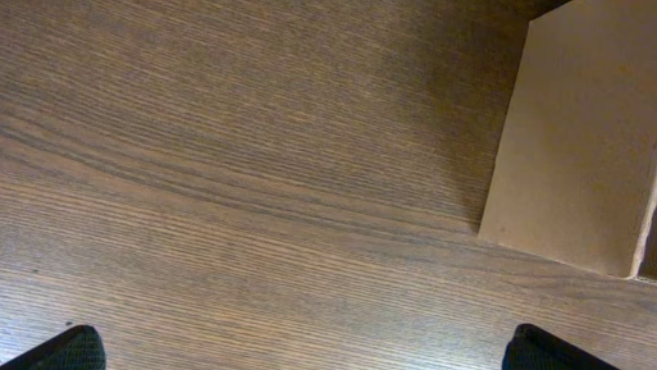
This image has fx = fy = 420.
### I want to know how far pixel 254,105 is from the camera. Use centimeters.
22.9 cm

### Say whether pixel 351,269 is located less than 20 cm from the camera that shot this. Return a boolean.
false

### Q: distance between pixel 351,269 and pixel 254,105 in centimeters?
10.9 cm

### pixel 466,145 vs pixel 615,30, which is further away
pixel 466,145

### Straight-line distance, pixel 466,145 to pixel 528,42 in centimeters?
7.0 cm

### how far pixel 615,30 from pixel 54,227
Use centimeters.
28.9 cm

